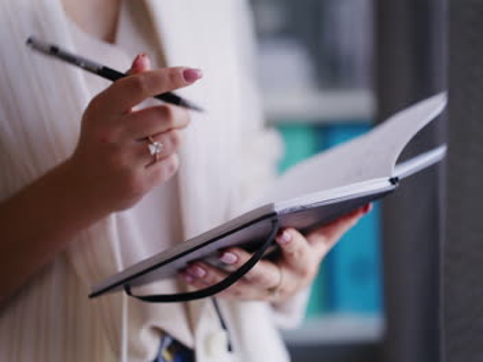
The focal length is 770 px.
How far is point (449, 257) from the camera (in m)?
0.60
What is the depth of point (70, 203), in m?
0.53
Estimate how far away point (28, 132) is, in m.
0.56
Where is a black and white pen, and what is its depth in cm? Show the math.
Location: (99, 69)
Edge pixels: (28, 40), (202, 110)
Size in pixels = √((202 - 28)² + (110 - 40)²) = 188 px
Real size ≈ 12.6 cm
Depth = focal length · real size / size in pixels = 770 · 12.6 / 188 = 51.6 cm
